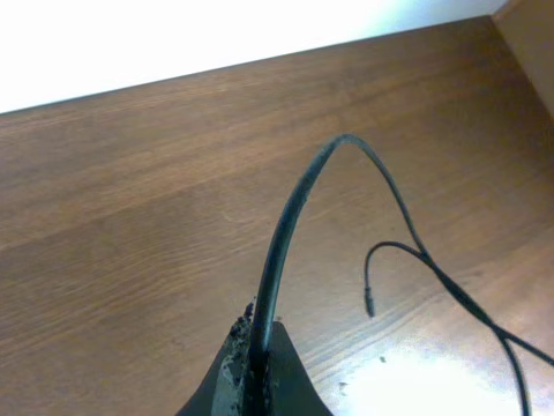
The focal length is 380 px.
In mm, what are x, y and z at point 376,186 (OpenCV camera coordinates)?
(145, -31, 552)

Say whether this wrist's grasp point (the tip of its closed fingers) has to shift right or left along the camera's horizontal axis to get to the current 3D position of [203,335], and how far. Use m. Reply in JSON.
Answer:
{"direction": "left", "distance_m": 0.077}

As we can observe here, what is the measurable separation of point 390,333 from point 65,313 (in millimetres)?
385

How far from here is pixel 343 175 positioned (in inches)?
21.18

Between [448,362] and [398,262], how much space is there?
146 millimetres

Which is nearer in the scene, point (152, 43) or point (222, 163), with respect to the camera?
point (152, 43)

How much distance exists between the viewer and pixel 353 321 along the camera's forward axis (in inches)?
18.76

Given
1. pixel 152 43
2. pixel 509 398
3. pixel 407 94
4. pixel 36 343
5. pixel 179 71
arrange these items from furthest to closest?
1. pixel 407 94
2. pixel 509 398
3. pixel 179 71
4. pixel 152 43
5. pixel 36 343

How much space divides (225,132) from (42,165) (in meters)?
0.218

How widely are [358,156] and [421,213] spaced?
12.8 centimetres

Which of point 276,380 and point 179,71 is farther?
point 179,71

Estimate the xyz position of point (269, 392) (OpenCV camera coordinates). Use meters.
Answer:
(-0.001, 0.031, 0.063)

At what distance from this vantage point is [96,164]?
0.423 metres

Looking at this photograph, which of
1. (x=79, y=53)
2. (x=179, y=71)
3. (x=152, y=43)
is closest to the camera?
(x=79, y=53)

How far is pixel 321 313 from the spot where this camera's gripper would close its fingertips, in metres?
0.386

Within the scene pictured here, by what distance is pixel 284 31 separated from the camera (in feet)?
1.687

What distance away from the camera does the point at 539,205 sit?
66.5cm

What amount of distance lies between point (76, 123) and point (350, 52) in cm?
42.8

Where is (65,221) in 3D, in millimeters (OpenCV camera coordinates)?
(-228, 14, 394)

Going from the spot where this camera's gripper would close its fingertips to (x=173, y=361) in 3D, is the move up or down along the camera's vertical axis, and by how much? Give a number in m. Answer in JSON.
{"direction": "down", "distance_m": 0.128}

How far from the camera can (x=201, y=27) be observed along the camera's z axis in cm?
42.8

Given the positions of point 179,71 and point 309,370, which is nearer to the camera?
point 309,370

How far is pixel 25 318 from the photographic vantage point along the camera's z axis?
1.170ft

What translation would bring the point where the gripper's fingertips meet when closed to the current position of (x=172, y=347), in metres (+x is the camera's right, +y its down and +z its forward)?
(-0.108, 0.114, 0.300)

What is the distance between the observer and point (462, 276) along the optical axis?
559 mm

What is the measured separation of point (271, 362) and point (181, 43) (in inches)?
17.45

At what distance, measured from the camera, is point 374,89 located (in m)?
0.609
